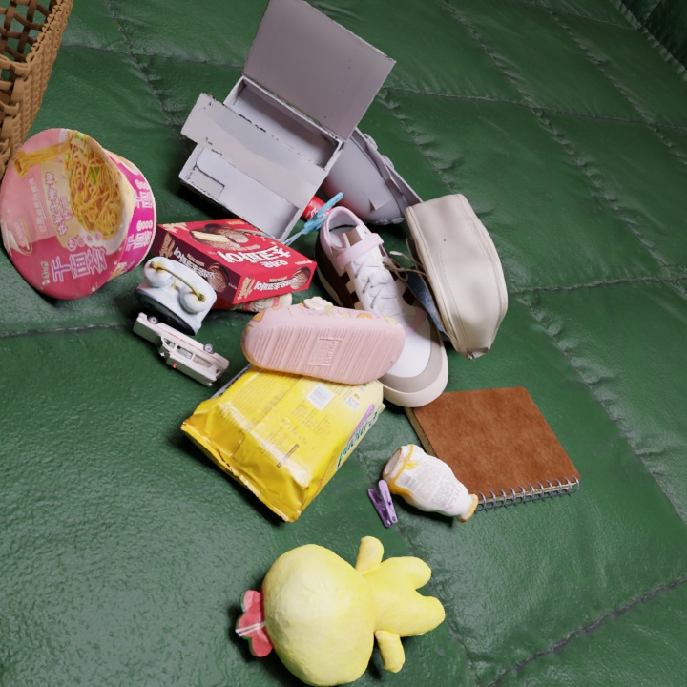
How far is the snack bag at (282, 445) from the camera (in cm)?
97.4
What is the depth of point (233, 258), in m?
1.046
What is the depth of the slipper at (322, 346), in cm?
96.6
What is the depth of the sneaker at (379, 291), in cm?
111.3
